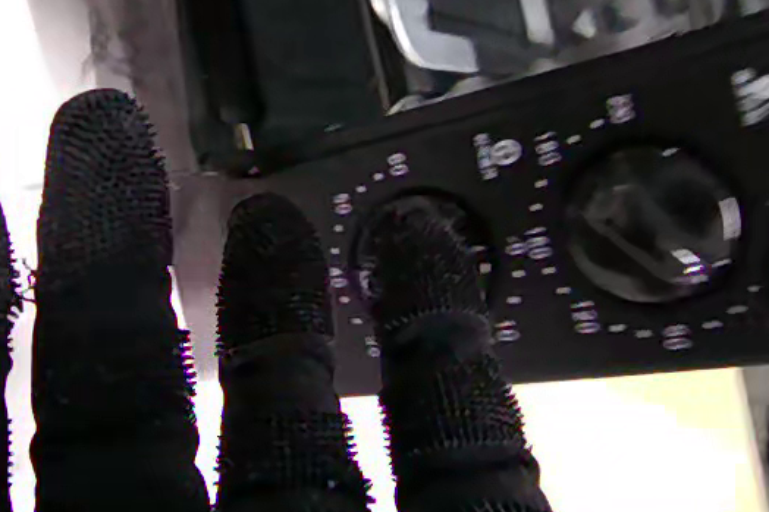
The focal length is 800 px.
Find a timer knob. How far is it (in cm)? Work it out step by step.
Location: (653, 213)
Edge pixels: (653, 147), (653, 302)
Size in pixels = 302 − 147 = 155 px
Real size ≈ 3.5 cm
Depth = focal length × real size ÷ size in pixels = 800 × 3.5 ÷ 155 = 18.1 cm
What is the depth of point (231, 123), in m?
0.23
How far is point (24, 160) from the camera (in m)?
0.21
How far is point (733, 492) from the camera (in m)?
0.53
